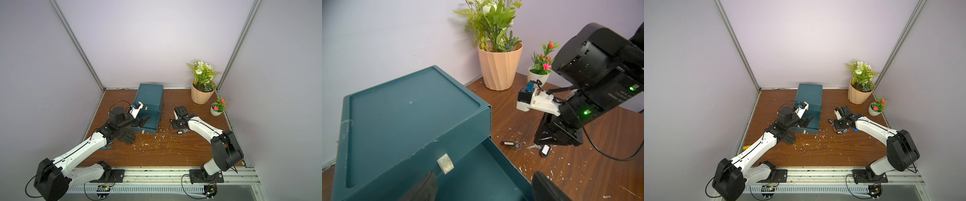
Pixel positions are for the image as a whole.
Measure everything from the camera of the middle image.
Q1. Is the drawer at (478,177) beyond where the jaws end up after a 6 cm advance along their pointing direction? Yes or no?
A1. yes

